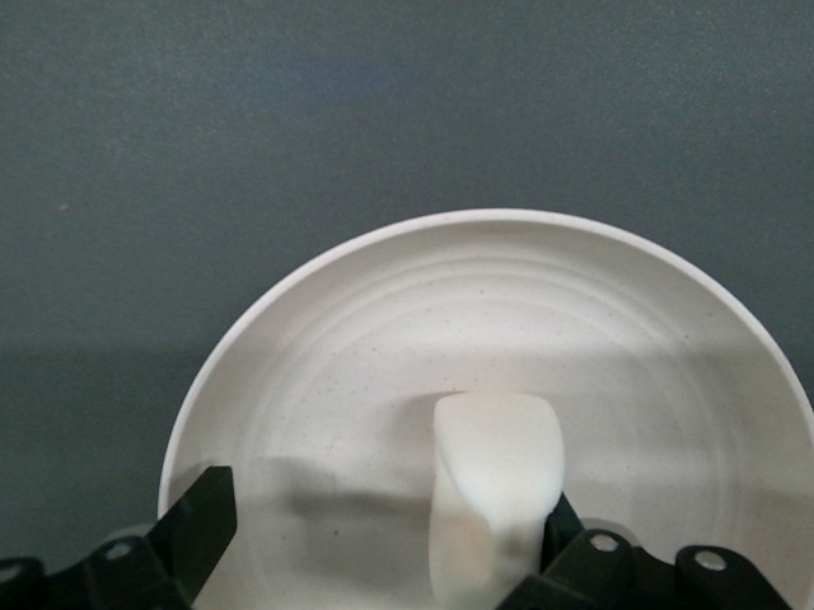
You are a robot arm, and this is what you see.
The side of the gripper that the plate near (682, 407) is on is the right.
